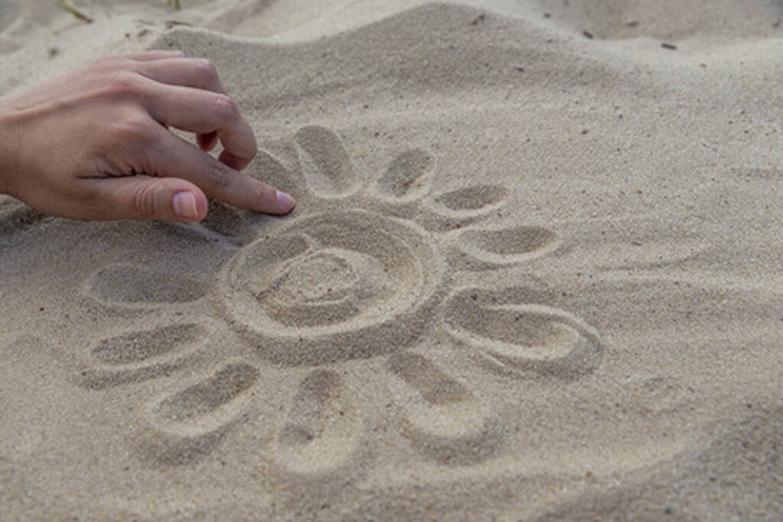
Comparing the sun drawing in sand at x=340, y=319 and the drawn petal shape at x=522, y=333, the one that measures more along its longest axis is the sun drawing in sand.
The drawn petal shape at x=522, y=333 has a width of 4.2 centimeters.
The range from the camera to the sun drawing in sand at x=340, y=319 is 51.5 centimeters.
